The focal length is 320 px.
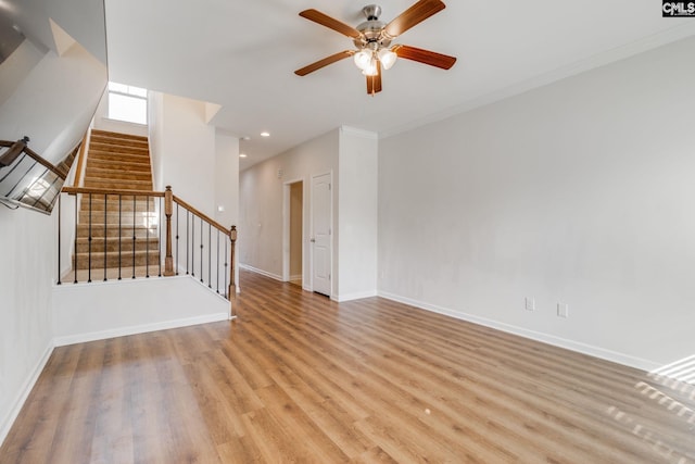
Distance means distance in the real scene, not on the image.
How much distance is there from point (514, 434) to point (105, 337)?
12.3 ft

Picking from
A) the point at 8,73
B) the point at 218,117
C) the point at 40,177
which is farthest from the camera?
the point at 218,117

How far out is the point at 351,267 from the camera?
16.8ft

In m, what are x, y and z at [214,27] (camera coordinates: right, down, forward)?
(-1.02, -1.57, 2.45)

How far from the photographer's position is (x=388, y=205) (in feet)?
16.9

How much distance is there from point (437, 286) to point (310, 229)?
2489 mm

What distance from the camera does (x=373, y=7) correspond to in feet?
7.16

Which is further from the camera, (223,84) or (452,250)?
(452,250)

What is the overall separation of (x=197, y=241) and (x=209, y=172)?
1080mm

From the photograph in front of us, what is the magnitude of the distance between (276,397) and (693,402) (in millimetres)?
2876

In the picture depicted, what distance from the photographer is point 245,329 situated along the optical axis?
11.8ft

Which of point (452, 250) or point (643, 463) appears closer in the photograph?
point (643, 463)

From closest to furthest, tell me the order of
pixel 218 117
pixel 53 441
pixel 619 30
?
pixel 53 441, pixel 619 30, pixel 218 117

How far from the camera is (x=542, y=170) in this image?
10.8 feet

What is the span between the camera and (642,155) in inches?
106

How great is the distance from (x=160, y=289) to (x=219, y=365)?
56.1 inches

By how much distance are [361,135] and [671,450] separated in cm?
467

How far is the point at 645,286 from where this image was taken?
8.77 ft

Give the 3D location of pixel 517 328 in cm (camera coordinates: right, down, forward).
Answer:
(187, 106, 350)

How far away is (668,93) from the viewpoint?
8.42ft

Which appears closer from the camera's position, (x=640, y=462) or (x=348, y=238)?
(x=640, y=462)

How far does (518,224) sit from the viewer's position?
351cm

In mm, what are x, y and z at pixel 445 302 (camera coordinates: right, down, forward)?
(1314, 944, 4258)
